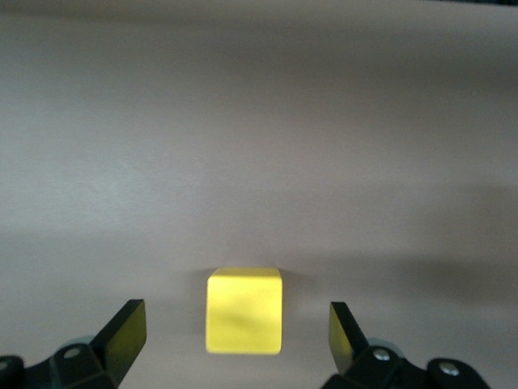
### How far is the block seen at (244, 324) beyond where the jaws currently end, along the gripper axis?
~34 millimetres.

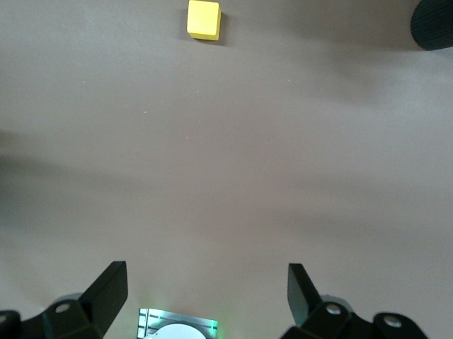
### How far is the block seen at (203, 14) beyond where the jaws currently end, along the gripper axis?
~319 millimetres.

